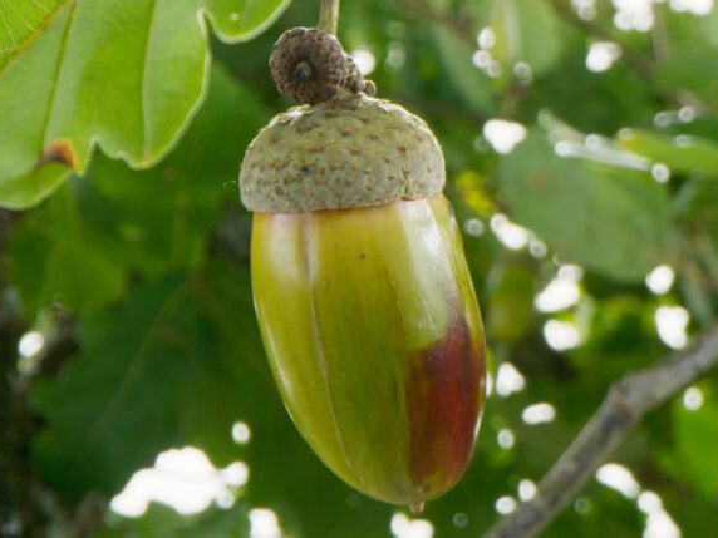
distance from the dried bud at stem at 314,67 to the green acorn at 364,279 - 0.6 in
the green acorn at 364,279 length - 1.4 in
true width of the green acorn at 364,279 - 0.6 in
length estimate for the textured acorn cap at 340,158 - 0.6 in
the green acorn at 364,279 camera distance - 6.1 in
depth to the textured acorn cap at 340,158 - 6.1 in
